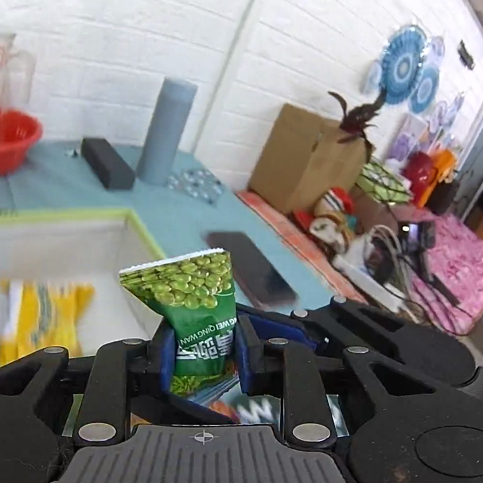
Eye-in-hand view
If a photographer sorted just the dark phone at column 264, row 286 and the green pea packet at column 207, row 315 into near and far layers, would the dark phone go in the background or the foreground?
Answer:
the background
If a robot mixed up left and right and fetched what it thought was the left one of the grey cylinder at column 175, row 99 and the dark phone in this image, which would it bring, the dark phone or the grey cylinder at column 175, row 99?
Answer:
the dark phone
Sorting the dark phone and the grey cylinder at column 175, row 99 by pixel row counted from the top, smallest first, which ends up first in the list: the dark phone or the grey cylinder at column 175, row 99?
Answer:
the grey cylinder
With pixel x growing to the right, is the x of the grey cylinder at column 175, row 99 minus the x of the dark phone negative or positive?
Answer:
negative
